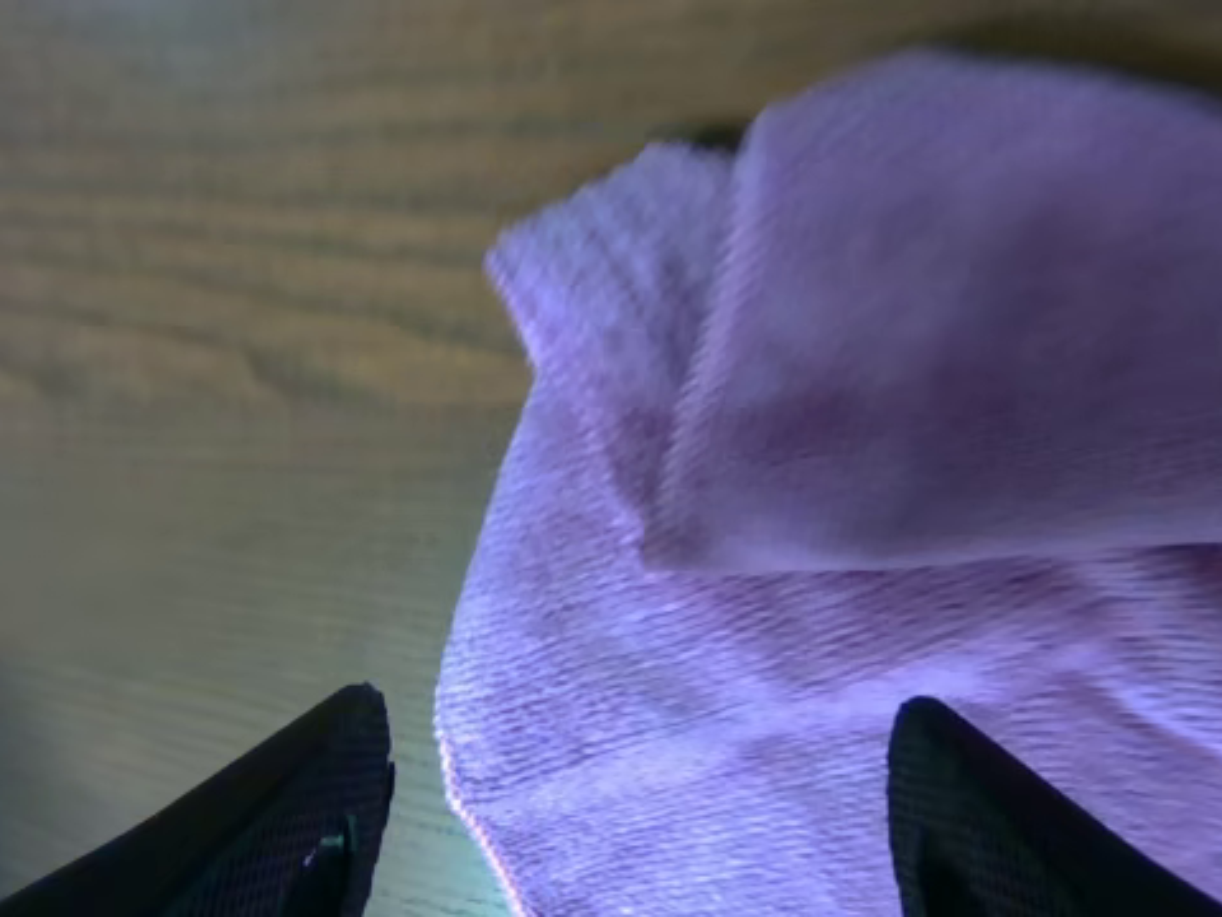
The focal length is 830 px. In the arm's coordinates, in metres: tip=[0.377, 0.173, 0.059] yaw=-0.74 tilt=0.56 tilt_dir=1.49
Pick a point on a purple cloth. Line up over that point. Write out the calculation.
Purple cloth: at (986, 441)
Going straight down, the gripper lands at: (749, 651)
Offset right in the picture ≈ 0.039 m
Offset up in the picture ≈ 0.037 m
Picture right, in the arm's axes = (cos(yaw), sin(yaw)) = (cos(-0.74), sin(-0.74)) = (0.738, -0.674)
Picture up, in the arm's axes = (-sin(yaw), cos(yaw)) = (0.674, 0.738)
Move = offset right × picture right + offset up × picture up = 0.039 × (0.738, -0.674) + 0.037 × (0.674, 0.738) = (0.054, 0.001) m
New position = tip + move = (0.377, 0.173) + (0.054, 0.001) = (0.431, 0.174) m
Distance to move = √(0.054² + 0.001²) = 0.054 m
Lined up already (within 0.02 m)? 0.054 ≥ 0.02, so no
